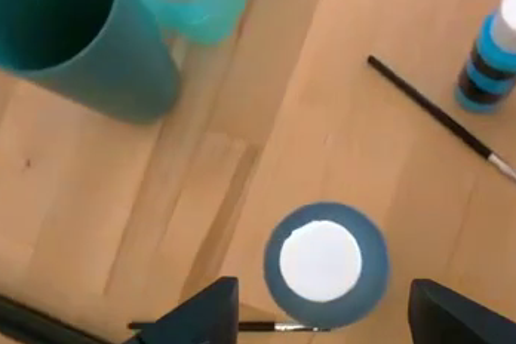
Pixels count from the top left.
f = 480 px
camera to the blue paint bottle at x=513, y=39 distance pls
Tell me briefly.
The range from the camera to the blue paint bottle at x=513, y=39 is 229 mm.
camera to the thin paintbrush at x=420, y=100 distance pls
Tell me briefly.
The range from the camera to the thin paintbrush at x=420, y=100 is 321 mm.
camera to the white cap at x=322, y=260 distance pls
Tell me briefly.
The range from the camera to the white cap at x=322, y=260 is 159 mm.
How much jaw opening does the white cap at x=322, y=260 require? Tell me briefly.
The estimated width of the white cap at x=322, y=260 is 26 mm.
